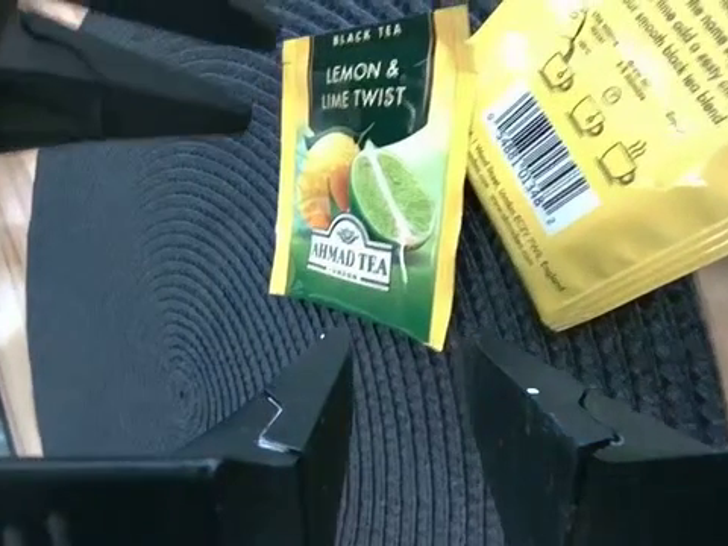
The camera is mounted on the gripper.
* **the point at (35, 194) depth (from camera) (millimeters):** 315
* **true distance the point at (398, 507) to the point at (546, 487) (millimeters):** 74
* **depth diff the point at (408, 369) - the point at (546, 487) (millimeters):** 59
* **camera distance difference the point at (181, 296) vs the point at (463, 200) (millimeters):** 87
